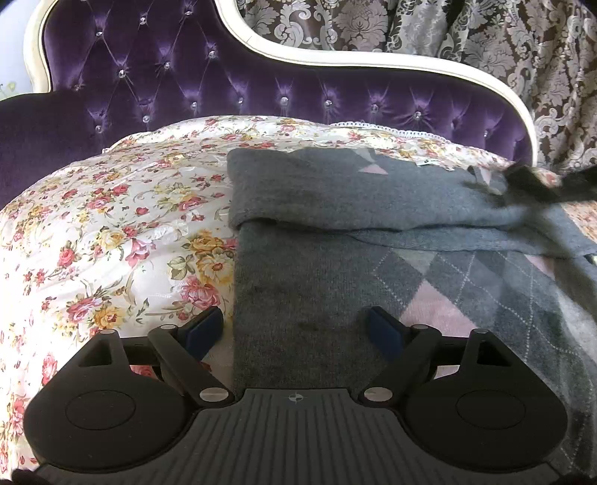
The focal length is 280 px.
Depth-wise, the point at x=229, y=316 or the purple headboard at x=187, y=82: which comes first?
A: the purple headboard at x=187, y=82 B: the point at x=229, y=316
B
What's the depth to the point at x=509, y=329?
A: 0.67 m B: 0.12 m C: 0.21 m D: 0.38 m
B
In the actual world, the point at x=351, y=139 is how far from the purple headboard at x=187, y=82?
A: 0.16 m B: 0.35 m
B
